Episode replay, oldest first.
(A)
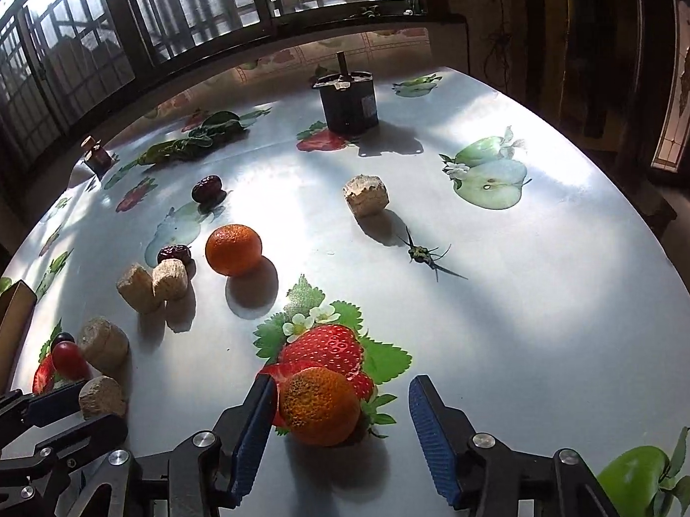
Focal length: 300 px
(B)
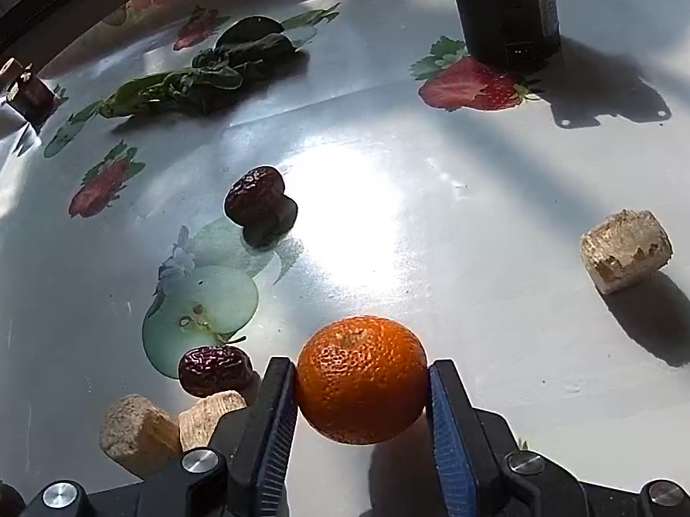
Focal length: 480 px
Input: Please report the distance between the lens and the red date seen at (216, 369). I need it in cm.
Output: ~15.5cm
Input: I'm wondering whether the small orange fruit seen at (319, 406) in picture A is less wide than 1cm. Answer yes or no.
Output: no
